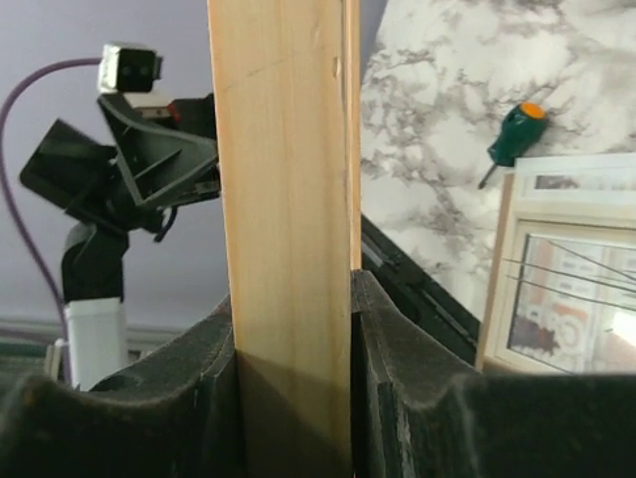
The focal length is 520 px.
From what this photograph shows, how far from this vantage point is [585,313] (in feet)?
1.245

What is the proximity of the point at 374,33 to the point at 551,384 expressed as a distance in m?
0.854

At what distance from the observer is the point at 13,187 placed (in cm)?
74.6

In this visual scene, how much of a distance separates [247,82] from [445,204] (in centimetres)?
50.9

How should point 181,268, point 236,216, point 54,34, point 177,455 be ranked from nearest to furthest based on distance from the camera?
point 177,455
point 236,216
point 54,34
point 181,268

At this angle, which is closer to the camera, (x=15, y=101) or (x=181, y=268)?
(x=15, y=101)

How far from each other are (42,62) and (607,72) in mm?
693

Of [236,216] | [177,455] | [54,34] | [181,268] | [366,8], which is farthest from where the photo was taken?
[181,268]

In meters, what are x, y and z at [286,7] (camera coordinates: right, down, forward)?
(-0.005, -0.033, 0.073)

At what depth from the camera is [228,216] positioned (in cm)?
8.2

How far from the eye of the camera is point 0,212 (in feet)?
2.505

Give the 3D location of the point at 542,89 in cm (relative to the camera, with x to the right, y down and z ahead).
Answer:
(20.4, -13.5, 45.3)

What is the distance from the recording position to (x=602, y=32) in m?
0.400

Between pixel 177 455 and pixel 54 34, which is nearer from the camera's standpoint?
pixel 177 455

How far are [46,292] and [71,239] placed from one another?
1.269 ft

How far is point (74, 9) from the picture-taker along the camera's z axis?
27.09 inches

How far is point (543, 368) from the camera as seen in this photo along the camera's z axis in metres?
0.408

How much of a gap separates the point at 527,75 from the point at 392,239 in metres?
0.259

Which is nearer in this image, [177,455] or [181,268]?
[177,455]

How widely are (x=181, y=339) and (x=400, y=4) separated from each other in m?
0.730

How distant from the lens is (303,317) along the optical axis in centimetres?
8.6

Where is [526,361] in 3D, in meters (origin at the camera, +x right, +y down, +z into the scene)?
(0.173, 0.101, 0.425)

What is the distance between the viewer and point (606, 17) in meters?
0.397
